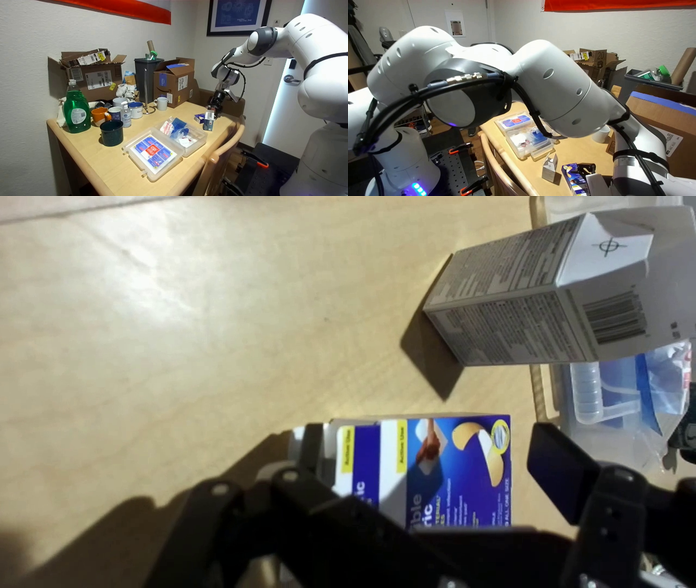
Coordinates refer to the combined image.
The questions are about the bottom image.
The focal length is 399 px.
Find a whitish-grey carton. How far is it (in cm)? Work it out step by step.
Position in the image: (505, 304)
Edge pixels: (555, 223), (568, 362)
Size in pixels = sqrt((568 - 555)^2 + (362 - 223)^2) = 140 px
True size ≈ 6.7 cm
Distance from the camera = focal length * true size / size in pixels = 399 * 6.7 / 140 = 19.1 cm
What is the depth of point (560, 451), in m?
0.13
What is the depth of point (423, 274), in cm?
22.7
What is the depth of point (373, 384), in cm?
20.4
